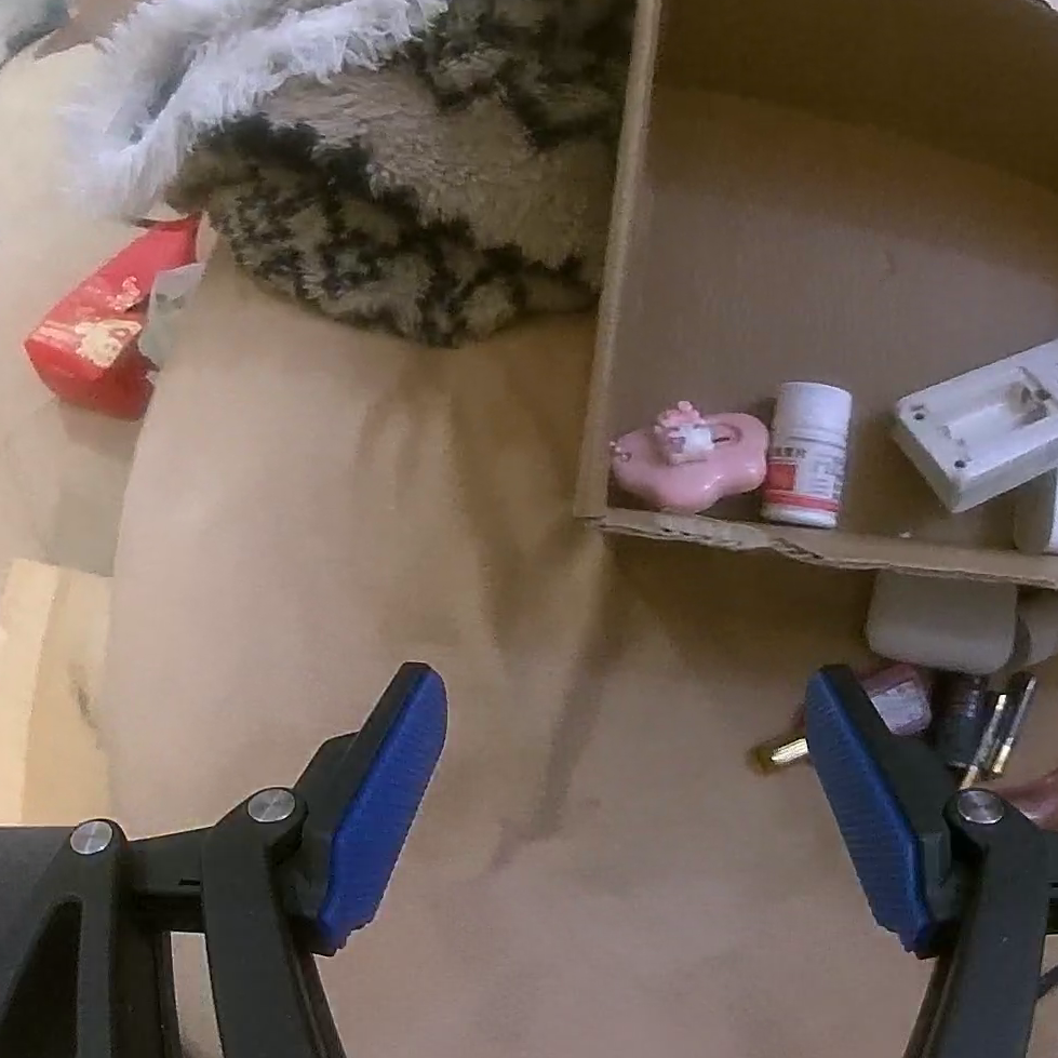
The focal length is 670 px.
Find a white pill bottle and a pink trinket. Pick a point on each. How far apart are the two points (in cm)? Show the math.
White pill bottle: at (807, 453), depth ≈ 21.1 cm
Pink trinket: at (687, 461), depth ≈ 21.0 cm
Gap across the image ≈ 4.0 cm
Depth gap = 21.1 − 21.0 = 0.1 cm
Straight-line distance = √(gap across the image² + depth gap²) = √(4.0² + 0.1²) = 4.0 cm
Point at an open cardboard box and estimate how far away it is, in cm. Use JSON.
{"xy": [620, 216], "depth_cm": 13.1}
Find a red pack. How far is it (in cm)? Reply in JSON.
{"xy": [102, 324], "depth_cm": 64.3}
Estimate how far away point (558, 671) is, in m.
0.200
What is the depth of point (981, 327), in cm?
23.9
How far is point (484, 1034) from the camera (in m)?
0.153
